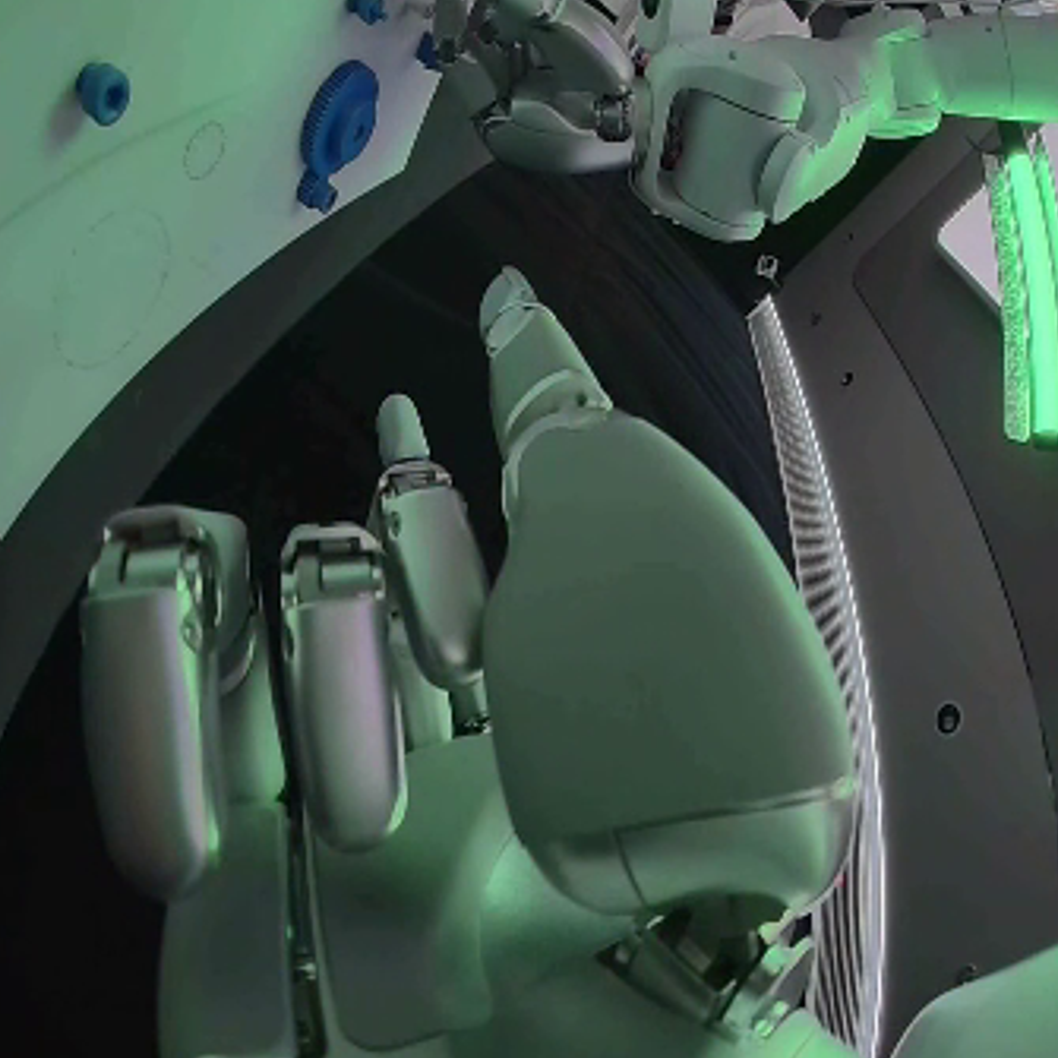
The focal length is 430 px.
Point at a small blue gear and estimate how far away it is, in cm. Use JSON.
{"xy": [342, 112], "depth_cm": 20.0}
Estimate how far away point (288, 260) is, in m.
0.289
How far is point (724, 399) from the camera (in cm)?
175.2
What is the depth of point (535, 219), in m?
1.358
